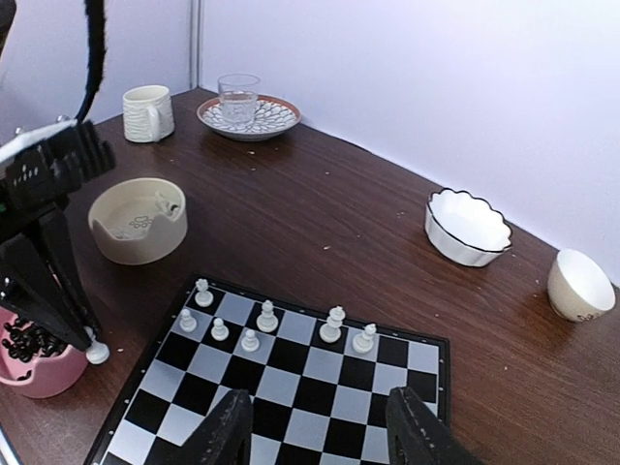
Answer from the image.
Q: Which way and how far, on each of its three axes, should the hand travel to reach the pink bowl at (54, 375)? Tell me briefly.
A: Travel 0.223m to the left, 0.106m down and 0.070m forward.
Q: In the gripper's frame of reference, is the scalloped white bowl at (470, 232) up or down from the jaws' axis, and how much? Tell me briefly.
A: Move 0.106m down.
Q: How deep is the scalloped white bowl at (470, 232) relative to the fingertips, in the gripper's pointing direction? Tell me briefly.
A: I'd say 0.367m.
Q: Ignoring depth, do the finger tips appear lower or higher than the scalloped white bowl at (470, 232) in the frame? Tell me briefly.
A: In the frame, the finger tips appear lower than the scalloped white bowl at (470, 232).
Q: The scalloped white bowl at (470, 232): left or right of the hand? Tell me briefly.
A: The scalloped white bowl at (470, 232)? right.
